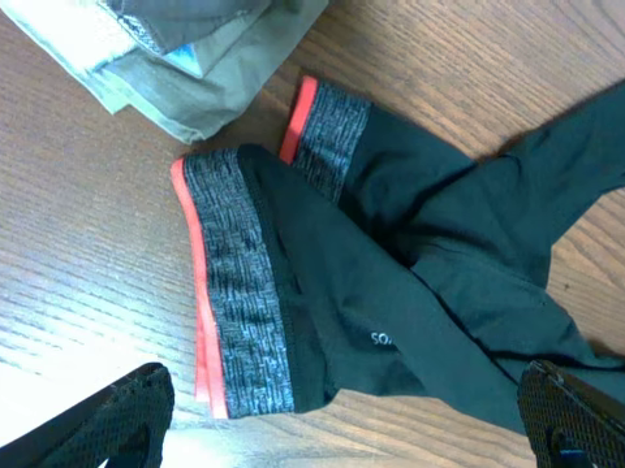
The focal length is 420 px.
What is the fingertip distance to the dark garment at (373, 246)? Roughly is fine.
14 cm
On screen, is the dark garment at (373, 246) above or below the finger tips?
above
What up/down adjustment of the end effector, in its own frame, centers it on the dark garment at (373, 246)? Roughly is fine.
down by 4 cm
